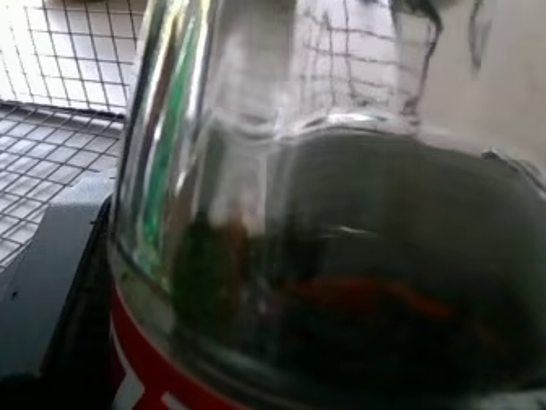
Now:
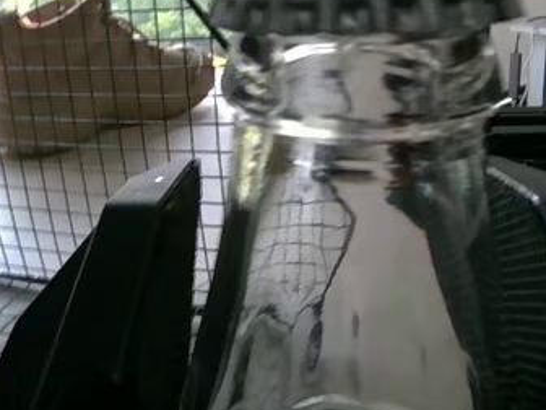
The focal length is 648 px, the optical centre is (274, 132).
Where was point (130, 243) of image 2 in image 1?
on the gripper
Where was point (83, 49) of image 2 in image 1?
out of view
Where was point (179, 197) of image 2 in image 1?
on the gripper
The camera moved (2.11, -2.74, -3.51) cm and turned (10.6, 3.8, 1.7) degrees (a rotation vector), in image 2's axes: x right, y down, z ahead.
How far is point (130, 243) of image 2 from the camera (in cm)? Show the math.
Match in image 1: it moves with the camera, so can't triangulate
Estimated depth ≈ 7.2 cm
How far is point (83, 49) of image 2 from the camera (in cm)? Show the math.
Match in image 1: out of view, so can't triangulate
Estimated depth ≈ 56.2 cm
